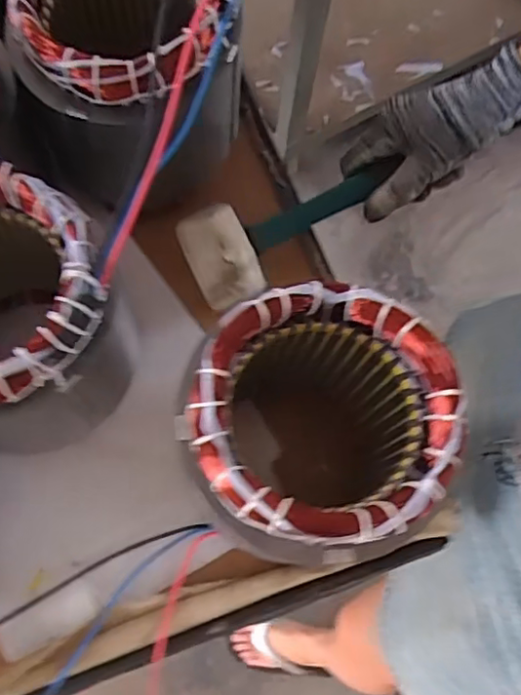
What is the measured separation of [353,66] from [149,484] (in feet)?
3.940

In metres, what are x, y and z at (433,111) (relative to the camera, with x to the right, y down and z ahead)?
(0.119, -0.165, 0.457)

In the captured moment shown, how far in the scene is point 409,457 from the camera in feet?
1.092

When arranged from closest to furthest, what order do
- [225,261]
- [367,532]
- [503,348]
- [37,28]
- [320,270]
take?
1. [367,532]
2. [37,28]
3. [225,261]
4. [320,270]
5. [503,348]

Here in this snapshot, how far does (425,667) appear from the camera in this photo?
0.544m

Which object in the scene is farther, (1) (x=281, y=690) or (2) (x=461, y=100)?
(1) (x=281, y=690)

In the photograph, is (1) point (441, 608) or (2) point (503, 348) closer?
(1) point (441, 608)

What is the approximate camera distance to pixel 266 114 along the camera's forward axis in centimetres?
130.4

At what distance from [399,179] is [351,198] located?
0.037 meters

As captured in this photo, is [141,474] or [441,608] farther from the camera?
[441,608]

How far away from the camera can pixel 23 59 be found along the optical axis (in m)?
0.392

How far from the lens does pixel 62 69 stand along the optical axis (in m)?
0.370

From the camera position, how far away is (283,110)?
4.229ft

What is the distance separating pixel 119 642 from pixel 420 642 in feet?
0.934

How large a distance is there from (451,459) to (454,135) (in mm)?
258

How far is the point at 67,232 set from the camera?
333 mm

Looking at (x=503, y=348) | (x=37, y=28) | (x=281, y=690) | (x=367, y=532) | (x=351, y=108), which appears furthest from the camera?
(x=351, y=108)

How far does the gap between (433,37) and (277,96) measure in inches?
15.36

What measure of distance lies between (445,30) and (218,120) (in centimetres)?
113.2

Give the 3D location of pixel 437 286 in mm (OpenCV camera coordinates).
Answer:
(399, -135, 1457)

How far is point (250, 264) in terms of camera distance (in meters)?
0.462

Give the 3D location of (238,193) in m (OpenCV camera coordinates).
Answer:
(-0.022, -0.132, 0.536)

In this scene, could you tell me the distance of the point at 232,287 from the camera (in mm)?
453
